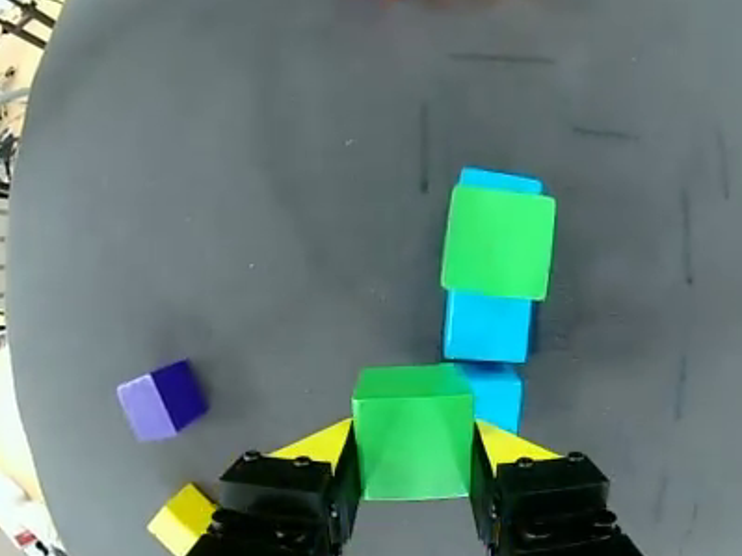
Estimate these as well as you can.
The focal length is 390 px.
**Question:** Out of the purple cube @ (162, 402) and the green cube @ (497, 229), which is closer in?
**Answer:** the green cube

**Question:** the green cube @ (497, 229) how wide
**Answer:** 2.9 cm

